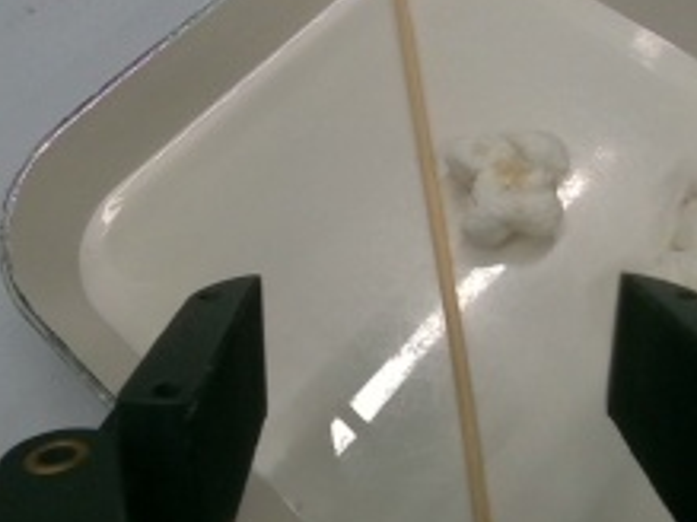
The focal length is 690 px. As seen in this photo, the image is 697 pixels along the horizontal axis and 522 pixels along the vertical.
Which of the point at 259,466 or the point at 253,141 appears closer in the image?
the point at 259,466

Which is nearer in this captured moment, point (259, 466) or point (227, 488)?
point (227, 488)

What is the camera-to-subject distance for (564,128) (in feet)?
0.507

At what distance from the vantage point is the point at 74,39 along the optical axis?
17.8 centimetres

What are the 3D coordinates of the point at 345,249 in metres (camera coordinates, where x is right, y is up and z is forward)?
(-0.001, 0.002, 0.146)

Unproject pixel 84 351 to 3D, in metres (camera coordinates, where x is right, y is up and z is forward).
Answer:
(-0.048, -0.017, 0.126)

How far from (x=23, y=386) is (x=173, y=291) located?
35 mm

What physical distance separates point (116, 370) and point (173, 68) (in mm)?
67

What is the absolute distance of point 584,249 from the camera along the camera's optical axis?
0.142 m

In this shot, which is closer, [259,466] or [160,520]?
[160,520]

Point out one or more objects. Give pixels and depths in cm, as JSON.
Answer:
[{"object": "shallow white tray", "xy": [167, 109], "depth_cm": 15.6}, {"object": "thin wooden skewer", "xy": [447, 288], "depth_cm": 14.1}]

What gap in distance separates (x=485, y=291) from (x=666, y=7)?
81 mm

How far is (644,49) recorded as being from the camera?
0.162 meters

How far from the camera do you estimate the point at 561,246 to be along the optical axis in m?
0.143

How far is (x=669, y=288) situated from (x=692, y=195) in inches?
2.42

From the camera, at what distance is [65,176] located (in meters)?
0.145

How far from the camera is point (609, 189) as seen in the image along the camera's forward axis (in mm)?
147

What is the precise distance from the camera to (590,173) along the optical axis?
0.149 meters
